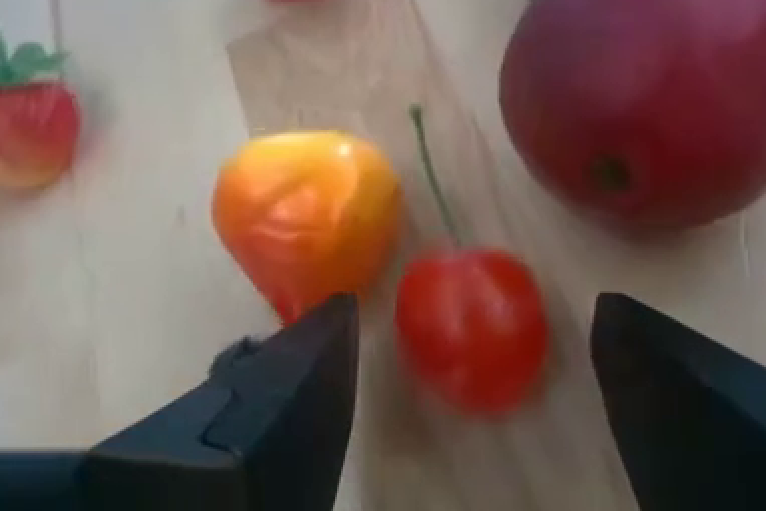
To bring the small orange fruit seen at (303, 217) to the small red cherry seen at (468, 329), should the robot move it toward the left or the right side of the image?
[a] right [b] left
[a]
For horizontal centring in the photo, must the red round fruit seen at (662, 79) travel left or right?
[a] right [b] left
[b]
Direction in the image for moving the small orange fruit seen at (303, 217) to the small red cherry seen at (468, 329)? Pick up or down.
[a] up [b] down
[b]
Is the small red cherry seen at (468, 329) down or up from the red round fruit seen at (662, 79), going by the image?
[a] up [b] down
[b]
